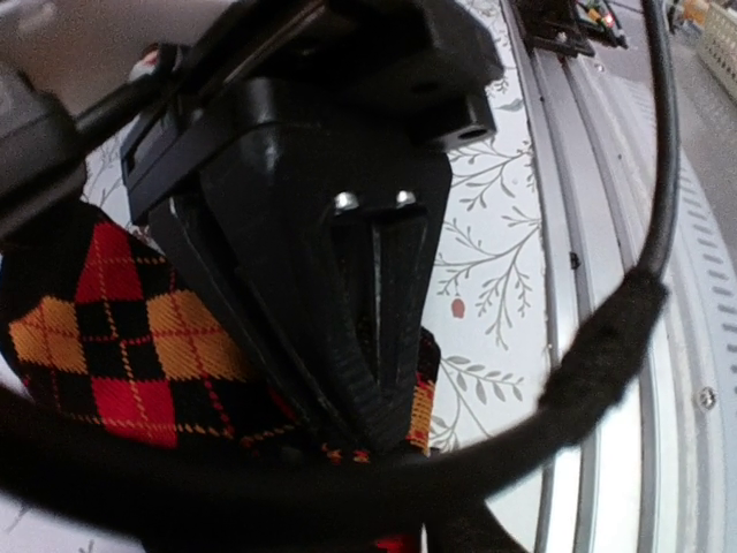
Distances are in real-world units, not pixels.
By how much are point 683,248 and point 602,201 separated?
5.4cm

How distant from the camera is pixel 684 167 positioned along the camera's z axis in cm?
20.2

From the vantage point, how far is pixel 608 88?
253mm

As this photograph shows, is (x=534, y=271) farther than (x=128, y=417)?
Yes

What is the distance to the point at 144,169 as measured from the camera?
86mm

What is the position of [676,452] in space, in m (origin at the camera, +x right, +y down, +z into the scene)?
(0.123, 0.071, 0.109)

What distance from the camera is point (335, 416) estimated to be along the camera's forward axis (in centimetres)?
8.5

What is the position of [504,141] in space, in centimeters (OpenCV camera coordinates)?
(8.0, -7.4, 20.6)

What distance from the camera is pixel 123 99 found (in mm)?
60

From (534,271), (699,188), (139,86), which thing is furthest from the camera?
(699,188)

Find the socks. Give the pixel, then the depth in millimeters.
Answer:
(115, 346), 122 millimeters

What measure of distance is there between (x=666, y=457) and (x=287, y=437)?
14.1cm

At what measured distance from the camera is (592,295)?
0.151m

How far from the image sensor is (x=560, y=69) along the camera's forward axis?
0.866 feet

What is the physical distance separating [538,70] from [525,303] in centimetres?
21.4

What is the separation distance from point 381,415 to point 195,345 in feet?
0.214

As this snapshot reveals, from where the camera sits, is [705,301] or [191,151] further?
[705,301]

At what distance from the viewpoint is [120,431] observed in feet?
0.350
